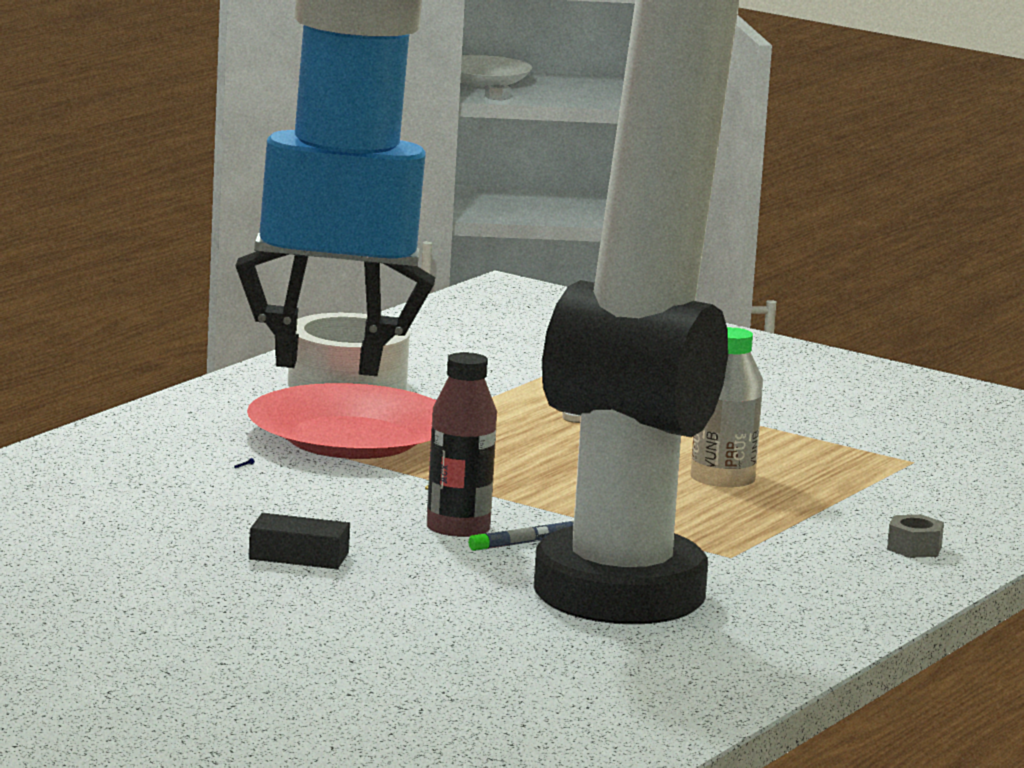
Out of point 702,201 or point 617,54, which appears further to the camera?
point 617,54

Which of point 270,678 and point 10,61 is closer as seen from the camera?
point 270,678

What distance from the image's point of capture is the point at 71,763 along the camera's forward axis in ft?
8.22

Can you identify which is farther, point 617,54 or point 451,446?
point 617,54

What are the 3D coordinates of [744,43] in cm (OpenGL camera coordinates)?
(25.4, 37.2, -435.7)

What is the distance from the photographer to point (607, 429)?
2.79m

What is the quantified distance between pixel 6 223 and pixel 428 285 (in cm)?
390.3

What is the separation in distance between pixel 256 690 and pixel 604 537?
0.993ft

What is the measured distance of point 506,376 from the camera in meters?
3.35

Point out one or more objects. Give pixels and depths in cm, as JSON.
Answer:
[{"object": "nut", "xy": [915, 536], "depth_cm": 296.7}, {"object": "plate", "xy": [346, 419], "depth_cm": 320.3}]

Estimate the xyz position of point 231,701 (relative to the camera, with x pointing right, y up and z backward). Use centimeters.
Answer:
(-18.4, -20.9, -262.2)

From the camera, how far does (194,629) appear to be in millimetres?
2744

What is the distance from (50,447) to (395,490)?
277mm

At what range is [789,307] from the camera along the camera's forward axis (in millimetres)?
5967

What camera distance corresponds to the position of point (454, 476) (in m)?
2.95

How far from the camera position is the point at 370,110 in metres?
2.30

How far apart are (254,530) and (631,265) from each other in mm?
347

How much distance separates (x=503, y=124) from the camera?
15.621 ft
